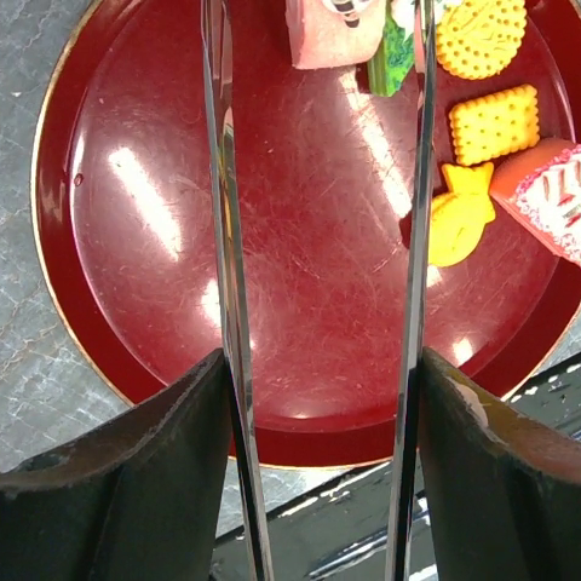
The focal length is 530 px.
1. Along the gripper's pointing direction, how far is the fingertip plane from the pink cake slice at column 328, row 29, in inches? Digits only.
5.2
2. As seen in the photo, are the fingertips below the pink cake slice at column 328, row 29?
yes
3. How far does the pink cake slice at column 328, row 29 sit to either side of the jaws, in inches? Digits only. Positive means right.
0.1
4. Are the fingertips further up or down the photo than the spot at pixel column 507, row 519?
up
